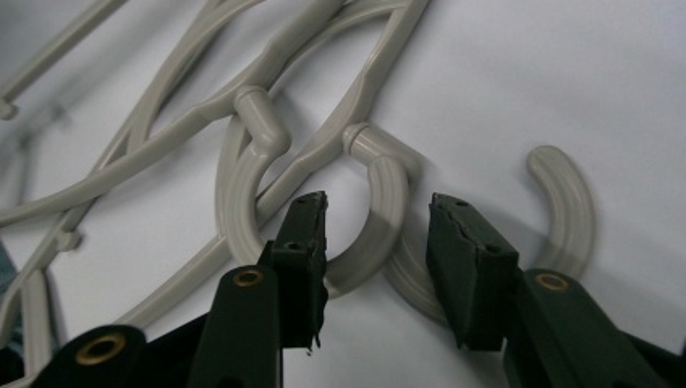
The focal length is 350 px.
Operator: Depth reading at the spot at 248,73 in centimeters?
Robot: The depth of the spot at 248,73 is 13.3 centimeters.
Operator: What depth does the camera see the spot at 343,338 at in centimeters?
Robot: The estimated depth of the spot at 343,338 from the camera is 11.3 centimeters.
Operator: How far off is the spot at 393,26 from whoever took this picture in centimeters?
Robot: The z-distance from the camera to the spot at 393,26 is 12.6 centimeters.
